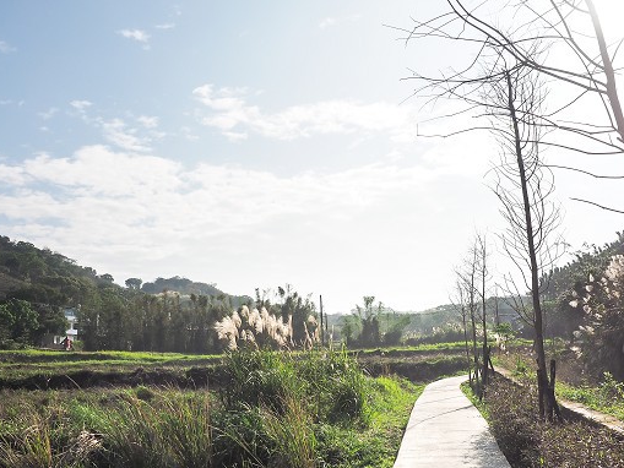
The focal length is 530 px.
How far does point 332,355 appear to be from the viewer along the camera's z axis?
1170 centimetres

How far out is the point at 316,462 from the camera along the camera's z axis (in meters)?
6.88

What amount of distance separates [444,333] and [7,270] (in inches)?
2370

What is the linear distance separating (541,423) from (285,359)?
5168 millimetres

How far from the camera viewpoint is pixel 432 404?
42.3ft

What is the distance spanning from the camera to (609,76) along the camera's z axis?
2804 millimetres

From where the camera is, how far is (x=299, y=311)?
33806 millimetres

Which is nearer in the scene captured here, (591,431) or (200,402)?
(591,431)

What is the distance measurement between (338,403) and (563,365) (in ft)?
25.9

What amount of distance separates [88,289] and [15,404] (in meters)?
61.6

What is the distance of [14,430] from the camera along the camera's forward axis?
29.6ft

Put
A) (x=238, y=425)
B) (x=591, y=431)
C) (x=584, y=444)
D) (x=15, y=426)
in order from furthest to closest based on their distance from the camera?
(x=15, y=426) > (x=238, y=425) > (x=591, y=431) > (x=584, y=444)

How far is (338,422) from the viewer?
9.68 metres

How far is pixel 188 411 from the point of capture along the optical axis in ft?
25.0

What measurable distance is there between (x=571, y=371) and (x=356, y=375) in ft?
20.6

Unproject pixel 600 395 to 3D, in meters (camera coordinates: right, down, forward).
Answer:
(5.03, 2.82, 8.81)

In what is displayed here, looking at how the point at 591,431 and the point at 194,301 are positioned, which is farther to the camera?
the point at 194,301

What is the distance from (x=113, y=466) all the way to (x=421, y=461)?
4.32m

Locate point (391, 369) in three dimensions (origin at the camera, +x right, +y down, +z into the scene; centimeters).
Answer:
(458, 772, 2976)

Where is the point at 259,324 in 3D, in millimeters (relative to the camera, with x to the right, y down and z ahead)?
(-1067, 1886, 11163)

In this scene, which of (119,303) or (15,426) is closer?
(15,426)

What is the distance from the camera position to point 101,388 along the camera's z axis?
21793mm

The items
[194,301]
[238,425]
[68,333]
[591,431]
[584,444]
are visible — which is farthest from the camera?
[68,333]
